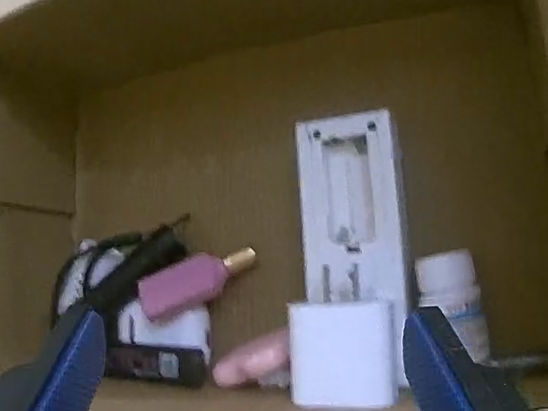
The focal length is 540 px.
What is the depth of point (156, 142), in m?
0.300
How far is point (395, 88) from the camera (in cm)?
24.4
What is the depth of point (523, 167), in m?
0.212
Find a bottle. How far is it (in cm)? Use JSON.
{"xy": [196, 280], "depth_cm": 25.3}
